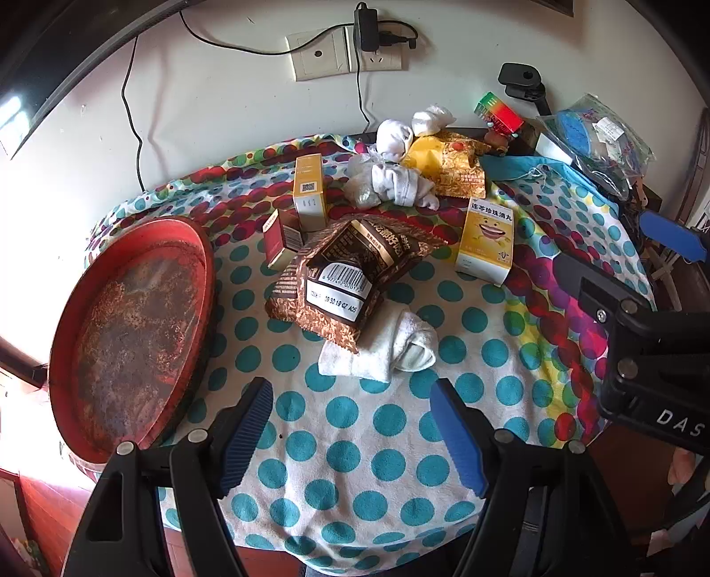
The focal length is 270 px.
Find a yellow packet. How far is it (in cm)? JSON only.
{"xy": [447, 166], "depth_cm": 28.5}
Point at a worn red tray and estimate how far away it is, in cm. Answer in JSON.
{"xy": [129, 328], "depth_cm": 25.4}
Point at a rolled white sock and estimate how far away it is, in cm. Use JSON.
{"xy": [391, 346], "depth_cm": 16.9}
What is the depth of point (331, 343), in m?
0.19
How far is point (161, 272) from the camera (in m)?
0.29
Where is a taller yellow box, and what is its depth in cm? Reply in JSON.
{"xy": [309, 191], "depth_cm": 25.0}
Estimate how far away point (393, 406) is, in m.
0.19
